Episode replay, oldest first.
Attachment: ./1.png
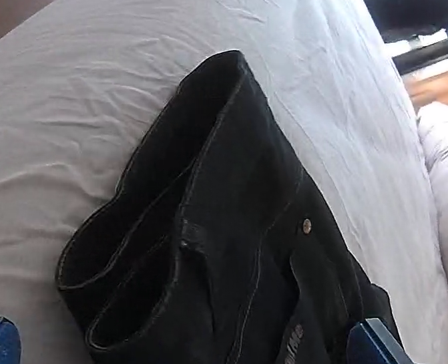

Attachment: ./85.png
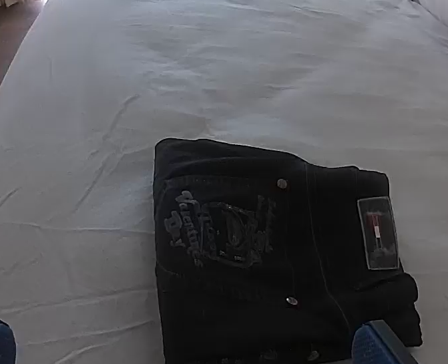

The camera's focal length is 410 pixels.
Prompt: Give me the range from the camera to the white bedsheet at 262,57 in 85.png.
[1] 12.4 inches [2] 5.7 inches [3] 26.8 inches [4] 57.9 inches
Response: [3] 26.8 inches

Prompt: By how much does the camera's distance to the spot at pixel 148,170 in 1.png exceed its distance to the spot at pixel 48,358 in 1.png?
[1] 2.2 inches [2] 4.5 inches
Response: [1] 2.2 inches

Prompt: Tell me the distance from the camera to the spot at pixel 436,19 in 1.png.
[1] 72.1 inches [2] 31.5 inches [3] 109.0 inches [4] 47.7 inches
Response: [1] 72.1 inches

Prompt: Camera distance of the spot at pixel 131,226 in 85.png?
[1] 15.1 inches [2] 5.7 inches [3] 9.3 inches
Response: [1] 15.1 inches

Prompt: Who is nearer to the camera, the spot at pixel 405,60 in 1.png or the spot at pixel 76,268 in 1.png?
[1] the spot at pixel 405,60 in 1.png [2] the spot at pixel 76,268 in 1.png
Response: [2] the spot at pixel 76,268 in 1.png

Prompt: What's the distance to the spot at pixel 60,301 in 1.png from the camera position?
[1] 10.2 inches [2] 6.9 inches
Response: [2] 6.9 inches

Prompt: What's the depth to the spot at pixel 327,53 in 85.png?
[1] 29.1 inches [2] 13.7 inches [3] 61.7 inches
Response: [1] 29.1 inches

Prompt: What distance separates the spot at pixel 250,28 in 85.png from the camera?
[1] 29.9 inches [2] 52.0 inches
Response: [1] 29.9 inches

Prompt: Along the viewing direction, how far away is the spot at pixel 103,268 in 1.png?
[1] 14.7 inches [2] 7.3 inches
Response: [2] 7.3 inches

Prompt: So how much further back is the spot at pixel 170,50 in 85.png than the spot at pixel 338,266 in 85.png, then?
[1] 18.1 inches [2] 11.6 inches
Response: [2] 11.6 inches

